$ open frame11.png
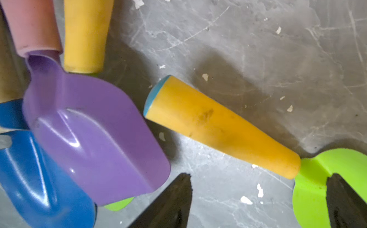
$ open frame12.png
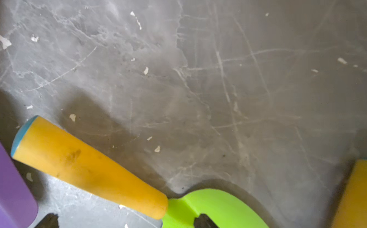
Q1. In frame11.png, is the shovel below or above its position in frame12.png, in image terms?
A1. above

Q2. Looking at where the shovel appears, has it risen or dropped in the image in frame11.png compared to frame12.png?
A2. risen

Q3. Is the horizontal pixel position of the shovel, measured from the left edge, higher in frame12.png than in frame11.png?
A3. no

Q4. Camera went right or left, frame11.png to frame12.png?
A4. right

